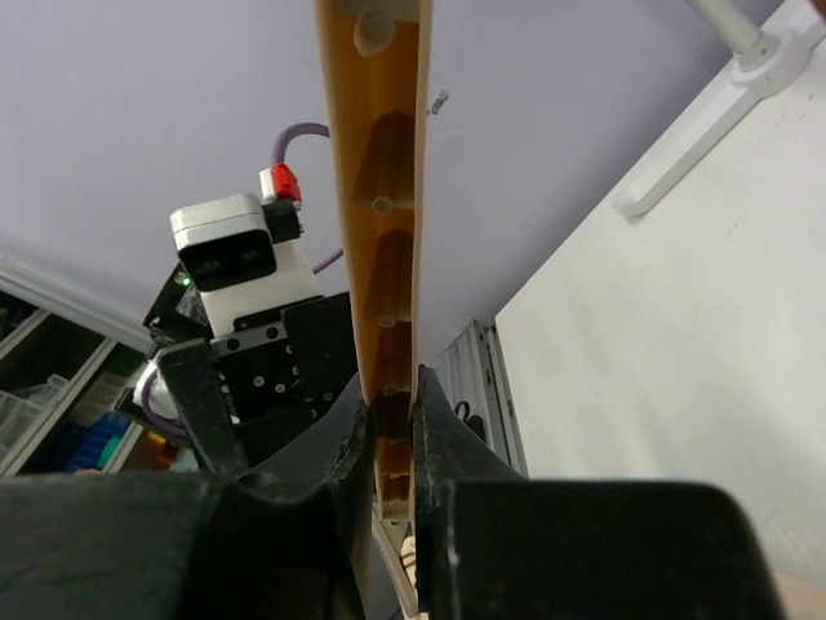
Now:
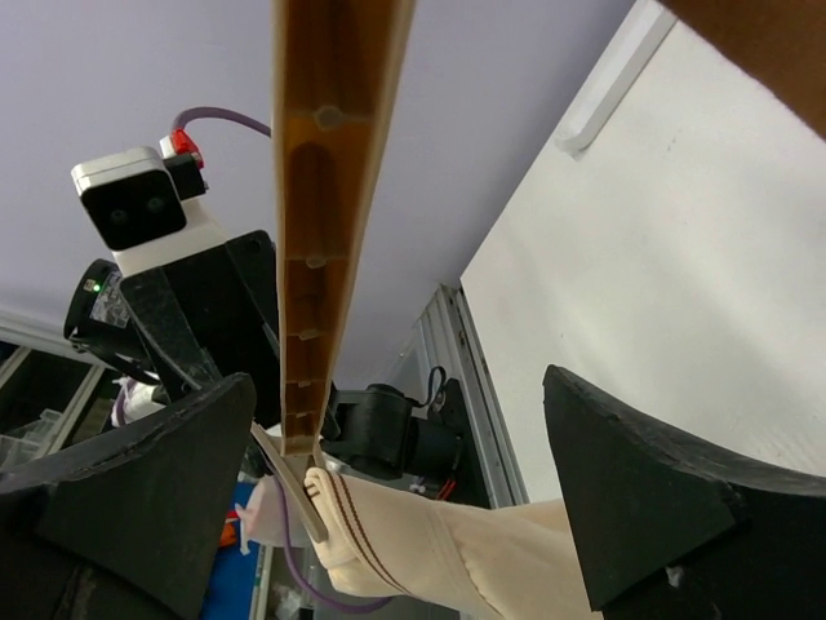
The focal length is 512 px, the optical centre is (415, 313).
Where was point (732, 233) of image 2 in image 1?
[789, 326]
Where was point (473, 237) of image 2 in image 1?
[513, 279]
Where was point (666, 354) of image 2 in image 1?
[706, 433]
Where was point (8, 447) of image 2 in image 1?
[11, 406]
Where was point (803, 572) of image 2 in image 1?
on the gripper
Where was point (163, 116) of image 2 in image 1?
[239, 121]
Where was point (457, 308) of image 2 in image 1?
[487, 345]
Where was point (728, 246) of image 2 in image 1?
[783, 338]
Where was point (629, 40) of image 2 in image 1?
[701, 120]
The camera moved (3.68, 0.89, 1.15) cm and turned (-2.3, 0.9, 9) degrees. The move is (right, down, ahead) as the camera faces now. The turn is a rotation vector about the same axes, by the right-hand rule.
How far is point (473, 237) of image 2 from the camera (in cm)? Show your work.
In image 1: (513, 279)
Lens distortion: small
Corrected for the turn = (513, 279) rotated by (2.3, -0.9, -9) degrees = (497, 244)
Disparity in x = 497 - 473 = 24 px
Pixels from centre = 497 - 415 = 82 px
Depth = (focal length · move right - pixels from centre · move ahead) / disparity = (512 · 3.68 - 82 · 1.15) / 24 = (1884.16 - 94.3) / 24 = 1789.86 / 24 = 74.6 cm
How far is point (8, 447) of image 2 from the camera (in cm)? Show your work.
In image 1: (11, 406)
Lens distortion: small
Corrected for the turn = (11, 406) rotated by (2.3, -0.9, -9) degrees = (20, 449)
Disparity in x = 20 - 8 = 12 px
Pixels from centre = 20 - 415 = -395 px
Depth = (focal length · move right - pixels from centre · move ahead) / disparity = (512 · 3.68 - (-395) · 1.15) / 12 = (1884.16 - (-454.25)) / 12 = 2338.41 / 12 = 194.9 cm
